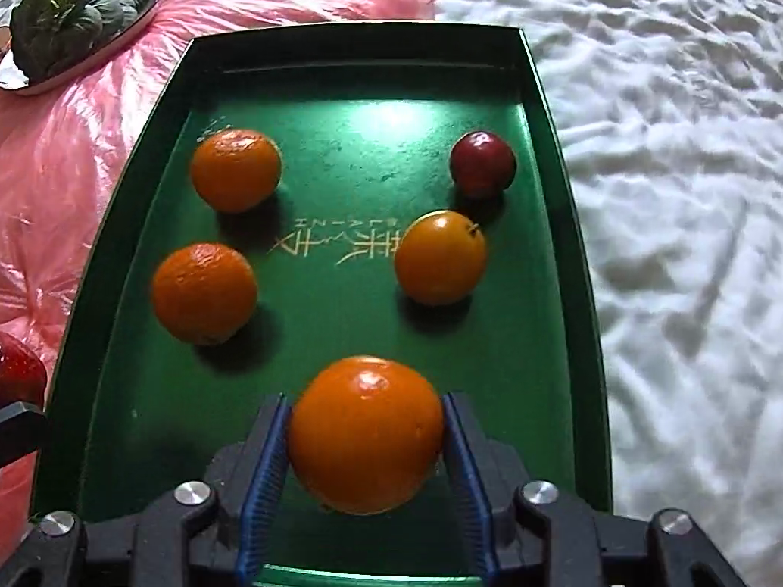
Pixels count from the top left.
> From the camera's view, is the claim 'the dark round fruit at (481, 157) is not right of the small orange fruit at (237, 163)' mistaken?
yes
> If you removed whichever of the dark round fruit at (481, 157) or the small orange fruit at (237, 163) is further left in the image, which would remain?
the dark round fruit
